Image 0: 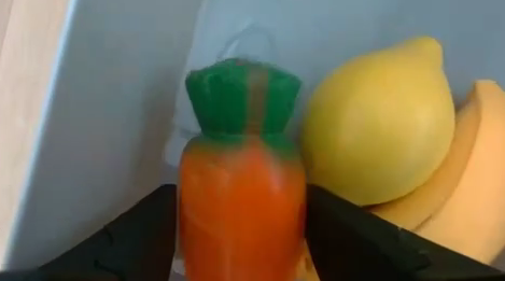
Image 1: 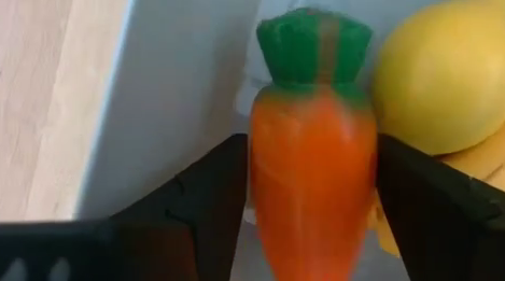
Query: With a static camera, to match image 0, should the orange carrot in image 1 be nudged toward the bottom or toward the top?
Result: toward the bottom
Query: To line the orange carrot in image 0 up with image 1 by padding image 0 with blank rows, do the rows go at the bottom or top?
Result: bottom
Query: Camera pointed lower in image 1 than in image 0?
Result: yes
